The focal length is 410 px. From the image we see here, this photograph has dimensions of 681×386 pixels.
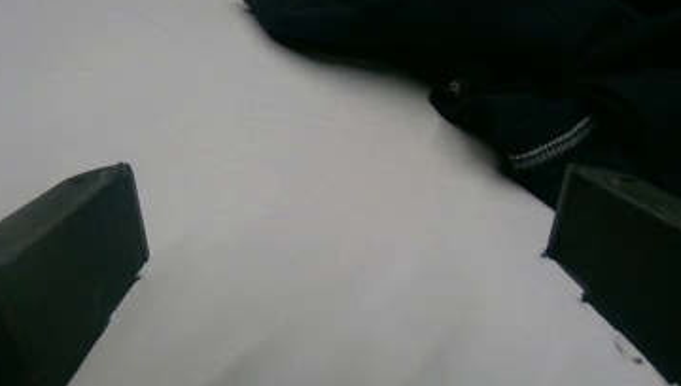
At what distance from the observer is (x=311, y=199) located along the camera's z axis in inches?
6.82

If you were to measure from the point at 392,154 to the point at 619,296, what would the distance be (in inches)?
5.66

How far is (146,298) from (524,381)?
0.12 metres

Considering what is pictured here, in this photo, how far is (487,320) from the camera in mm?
148

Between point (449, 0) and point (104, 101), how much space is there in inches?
7.67

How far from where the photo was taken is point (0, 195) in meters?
0.14

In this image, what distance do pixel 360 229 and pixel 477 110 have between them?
11.1 cm

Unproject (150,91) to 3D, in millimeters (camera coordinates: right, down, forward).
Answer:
(-96, -51, 205)

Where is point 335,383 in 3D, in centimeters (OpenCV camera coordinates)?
(-0.1, 5.6, 11.9)

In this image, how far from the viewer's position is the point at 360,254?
15.7 centimetres

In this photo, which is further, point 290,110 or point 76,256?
point 290,110

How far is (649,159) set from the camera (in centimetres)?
20.4

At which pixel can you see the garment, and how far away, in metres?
(511, 42), 0.242 metres

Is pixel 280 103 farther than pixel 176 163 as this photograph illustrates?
Yes

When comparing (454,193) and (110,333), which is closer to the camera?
(110,333)

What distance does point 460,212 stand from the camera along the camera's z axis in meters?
0.19

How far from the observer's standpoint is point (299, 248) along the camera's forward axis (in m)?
0.15

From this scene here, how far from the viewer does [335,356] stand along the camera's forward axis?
0.411 ft
